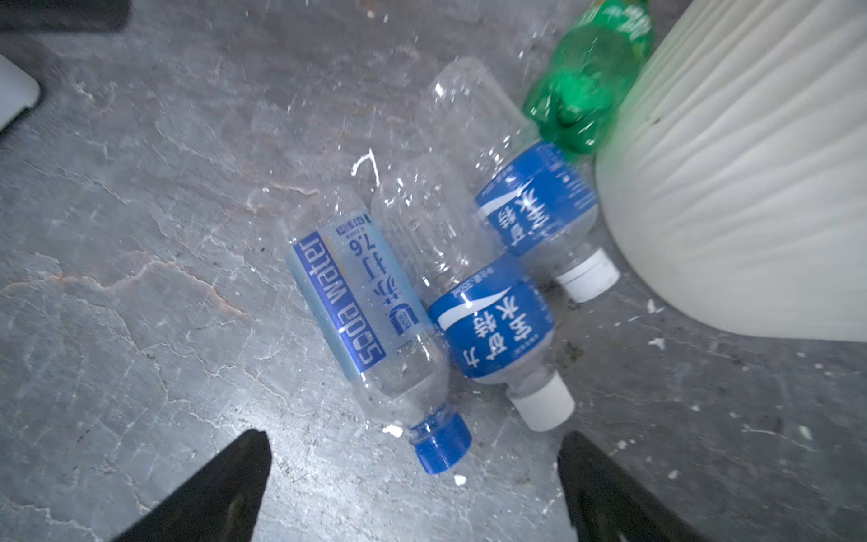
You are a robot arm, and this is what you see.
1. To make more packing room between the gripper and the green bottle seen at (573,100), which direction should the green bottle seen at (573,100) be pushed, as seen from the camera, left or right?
right
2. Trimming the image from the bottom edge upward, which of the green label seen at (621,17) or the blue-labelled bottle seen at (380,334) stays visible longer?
the green label
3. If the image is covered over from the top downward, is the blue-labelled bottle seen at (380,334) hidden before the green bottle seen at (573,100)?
no
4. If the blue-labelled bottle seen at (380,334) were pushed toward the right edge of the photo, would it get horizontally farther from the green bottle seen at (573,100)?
no
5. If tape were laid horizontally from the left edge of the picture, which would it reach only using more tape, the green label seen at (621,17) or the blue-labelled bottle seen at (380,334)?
the green label
